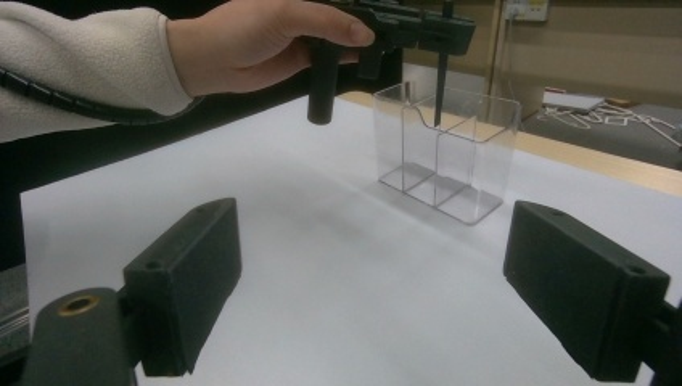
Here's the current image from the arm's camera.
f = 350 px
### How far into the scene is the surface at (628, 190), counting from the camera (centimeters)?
34.1 cm

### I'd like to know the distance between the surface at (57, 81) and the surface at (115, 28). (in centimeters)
5.6 cm

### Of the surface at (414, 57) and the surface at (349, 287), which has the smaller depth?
The surface at (349, 287)

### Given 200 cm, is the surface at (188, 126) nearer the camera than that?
Yes

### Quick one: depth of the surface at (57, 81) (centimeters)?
24.6 cm

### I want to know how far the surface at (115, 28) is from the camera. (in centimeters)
24.9 cm

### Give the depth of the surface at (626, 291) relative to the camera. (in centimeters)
6.6 cm

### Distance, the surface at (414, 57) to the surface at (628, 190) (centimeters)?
170.1 cm

